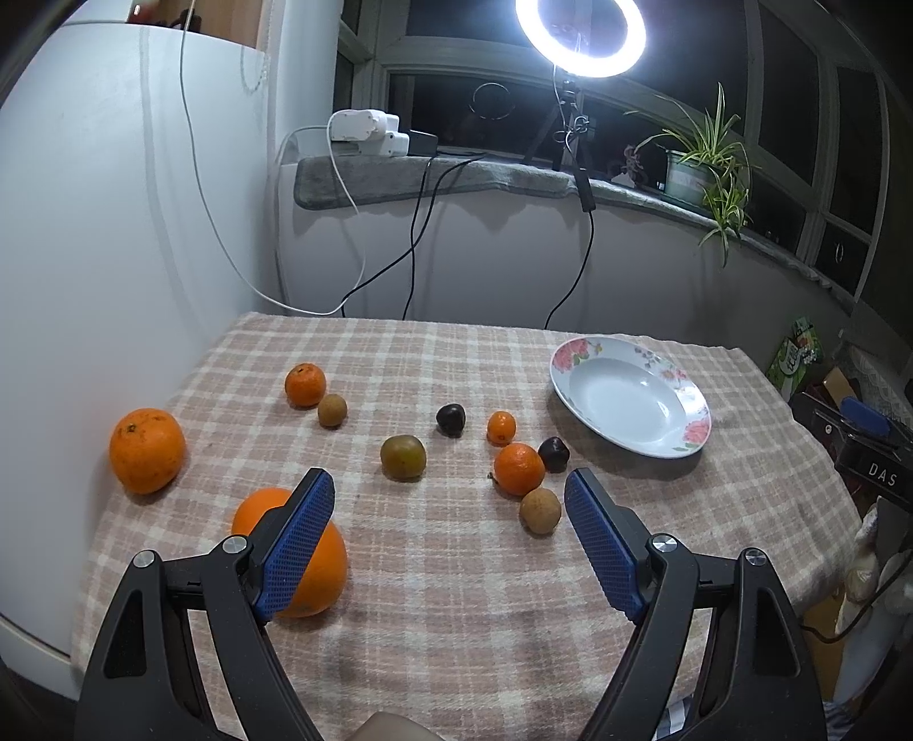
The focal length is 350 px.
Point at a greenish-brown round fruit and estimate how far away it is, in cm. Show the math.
Position in the image: (404, 459)
Edge pixels: (381, 460), (426, 454)
Size in pixels = √((426 − 381)² + (460 − 454)²) = 45 px
Actual size ≈ 3.2 cm
Depth = focal length × actual size / size in pixels = 350 × 3.2 / 45 = 24.9 cm
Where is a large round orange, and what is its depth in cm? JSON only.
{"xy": [163, 448], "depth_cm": 19.7}
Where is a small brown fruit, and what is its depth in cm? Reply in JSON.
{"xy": [540, 508], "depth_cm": 21.1}
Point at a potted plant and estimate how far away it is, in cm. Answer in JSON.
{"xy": [708, 176], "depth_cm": 44.4}
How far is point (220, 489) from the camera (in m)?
0.22
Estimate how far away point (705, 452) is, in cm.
28.3
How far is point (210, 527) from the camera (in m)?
0.19
